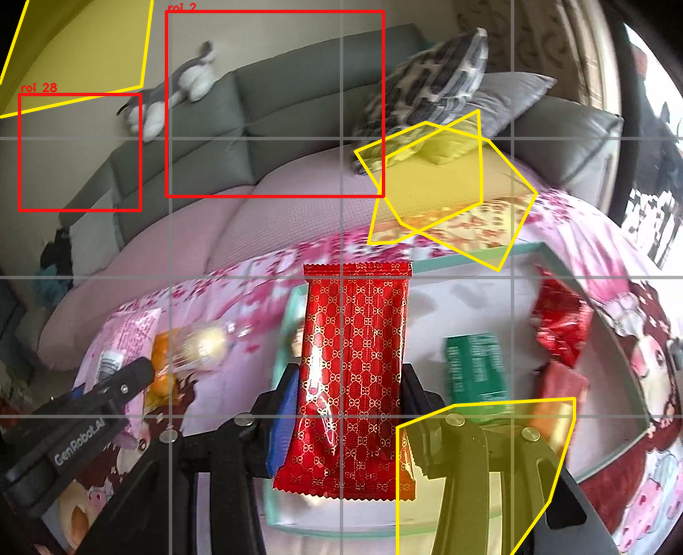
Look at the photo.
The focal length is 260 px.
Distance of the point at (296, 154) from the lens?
31.8 in or so.

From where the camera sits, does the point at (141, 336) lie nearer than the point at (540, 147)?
yes

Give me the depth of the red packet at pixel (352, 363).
4.4 in or so.

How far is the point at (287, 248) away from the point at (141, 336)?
11.6 in or so.

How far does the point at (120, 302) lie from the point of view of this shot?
About 19.9 in.

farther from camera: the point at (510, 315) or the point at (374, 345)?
the point at (510, 315)

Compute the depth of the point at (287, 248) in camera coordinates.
About 16.1 in from the camera.

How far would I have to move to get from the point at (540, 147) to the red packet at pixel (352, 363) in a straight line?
Approximately 23.6 in.

